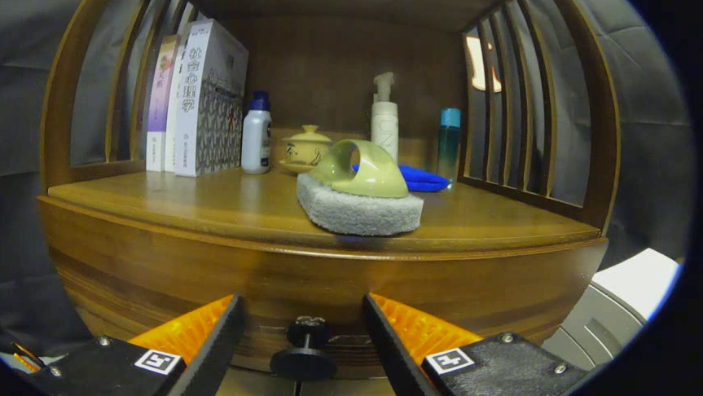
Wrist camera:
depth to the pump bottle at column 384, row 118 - 40 centimetres.
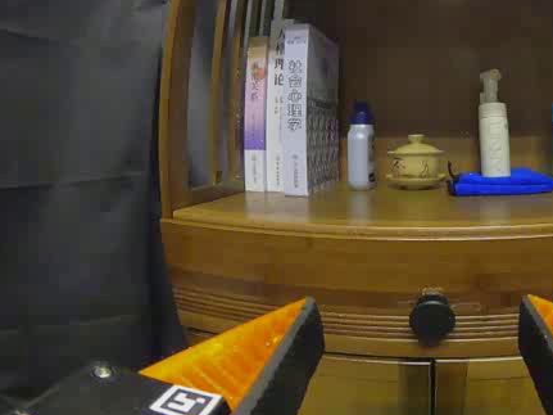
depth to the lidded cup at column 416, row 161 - 54 centimetres.
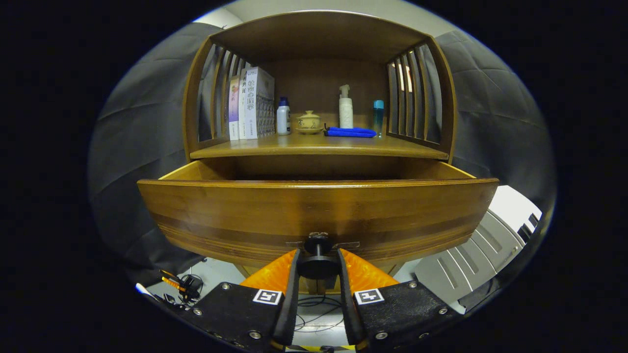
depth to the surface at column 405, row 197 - 13 centimetres.
